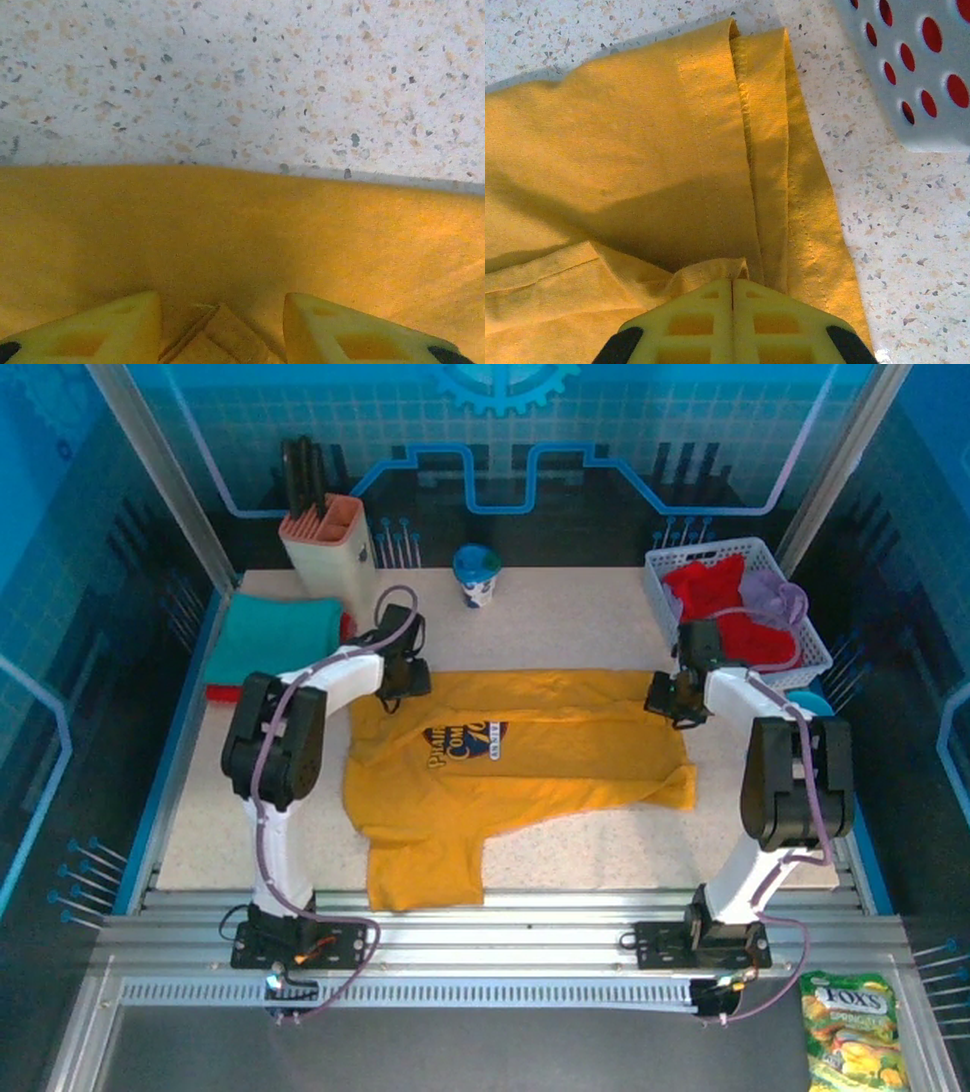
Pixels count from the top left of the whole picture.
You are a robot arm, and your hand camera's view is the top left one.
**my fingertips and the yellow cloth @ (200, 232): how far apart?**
2.3 cm

